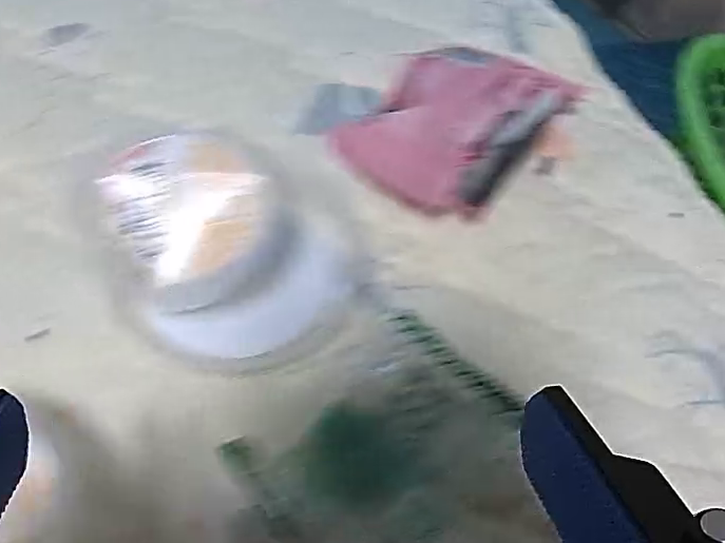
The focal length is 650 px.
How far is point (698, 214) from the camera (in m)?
0.26
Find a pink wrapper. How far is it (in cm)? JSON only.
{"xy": [446, 138], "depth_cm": 23.5}
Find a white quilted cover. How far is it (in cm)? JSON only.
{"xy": [19, 6], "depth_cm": 35.3}
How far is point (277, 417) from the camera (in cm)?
20.1
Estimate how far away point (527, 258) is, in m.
0.24
